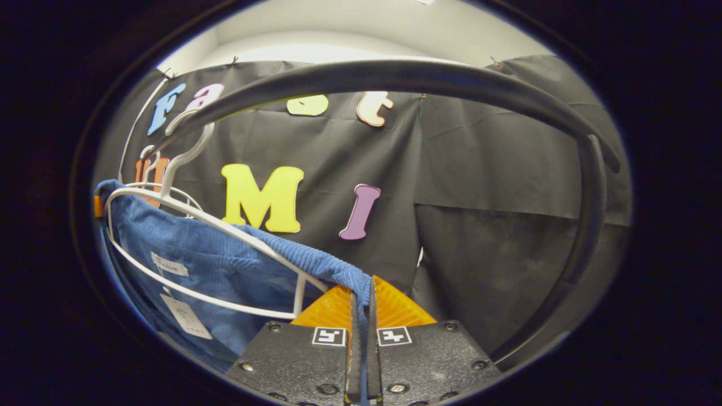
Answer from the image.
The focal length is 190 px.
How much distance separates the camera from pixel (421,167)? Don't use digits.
eighty-three centimetres
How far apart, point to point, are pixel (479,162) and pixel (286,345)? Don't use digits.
seventy-four centimetres
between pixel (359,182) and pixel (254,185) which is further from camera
pixel (359,182)
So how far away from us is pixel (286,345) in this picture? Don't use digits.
five centimetres
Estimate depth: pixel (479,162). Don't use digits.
fifty-four centimetres
